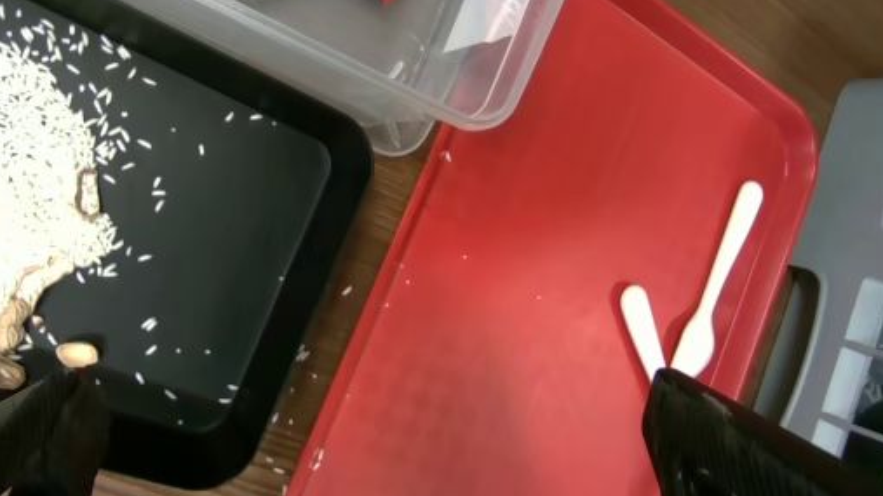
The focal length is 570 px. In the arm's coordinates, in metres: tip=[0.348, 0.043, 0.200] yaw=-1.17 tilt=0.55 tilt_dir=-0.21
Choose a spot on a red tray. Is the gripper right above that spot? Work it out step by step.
Red tray: at (481, 416)
Where the gripper would land: (240, 257)
Offset right in the image ≈ 0.145 m
Offset up in the image ≈ -0.103 m
Image right, in the arm's axes = (cos(yaw), sin(yaw)) = (cos(-1.17), sin(-1.17)) = (0.390, -0.921)
Image up, in the arm's axes = (-sin(yaw), cos(yaw)) = (0.921, 0.390)
Move = offset right * image right + offset up * image up = 0.145 * (0.390, -0.921) + (-0.103) * (0.921, 0.390) = (-0.038, -0.174) m
Goal = tip + move = (0.348, 0.043) + (-0.038, -0.174) = (0.310, -0.131) m
Length of the move = sqrt((-0.038)^2 + (-0.174)^2) = 0.178 m
Lined up (within 0.02 m)? 0.178 >= 0.02, so no
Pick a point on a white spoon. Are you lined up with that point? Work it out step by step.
White spoon: at (697, 338)
Where the gripper would land: (240, 257)
Offset right in the image ≈ 0.314 m
Offset up in the image ≈ -0.067 m
Image right, in the arm's axes = (cos(yaw), sin(yaw)) = (cos(-1.17), sin(-1.17)) = (0.390, -0.921)
Image up, in the arm's axes = (-sin(yaw), cos(yaw)) = (0.921, 0.390)
Move = offset right * image right + offset up * image up = 0.314 * (0.390, -0.921) + (-0.067) * (0.921, 0.390) = (0.061, -0.315) m
Goal = tip + move = (0.348, 0.043) + (0.061, -0.315) = (0.409, -0.272) m
Length of the move = sqrt(0.061^2 + (-0.315)^2) = 0.321 m
Lined up (within 0.02 m)? 0.321 >= 0.02, so no
